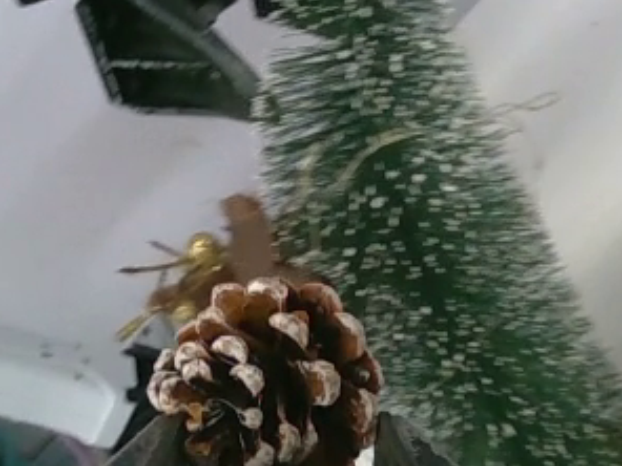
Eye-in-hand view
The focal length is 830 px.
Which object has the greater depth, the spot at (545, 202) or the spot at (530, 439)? The spot at (545, 202)
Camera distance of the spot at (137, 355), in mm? 627 mm
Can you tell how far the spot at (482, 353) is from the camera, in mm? 307 mm
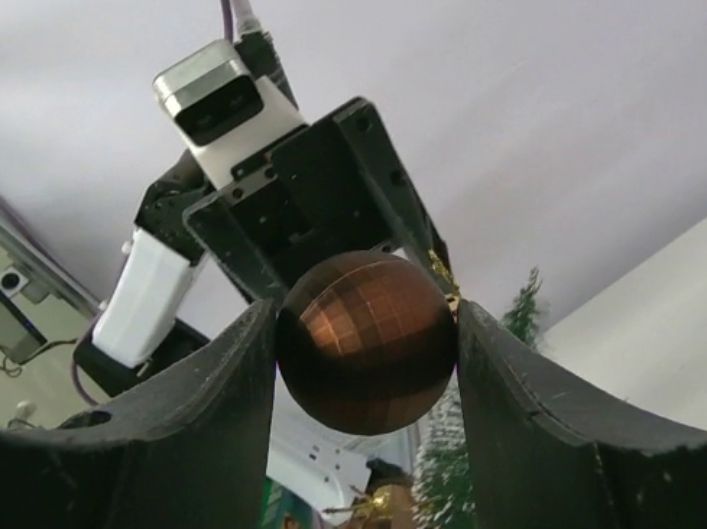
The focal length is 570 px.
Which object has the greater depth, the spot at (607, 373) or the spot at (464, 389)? The spot at (607, 373)
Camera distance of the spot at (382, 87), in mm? 759 mm
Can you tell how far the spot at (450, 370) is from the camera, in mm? 143 mm
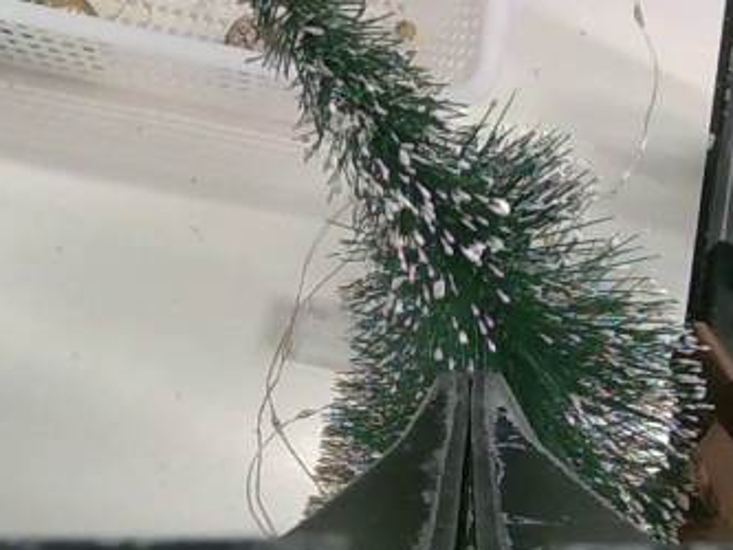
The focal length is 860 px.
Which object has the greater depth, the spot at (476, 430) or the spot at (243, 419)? The spot at (243, 419)
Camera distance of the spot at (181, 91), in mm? 507 mm
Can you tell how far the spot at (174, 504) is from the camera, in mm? 459 mm
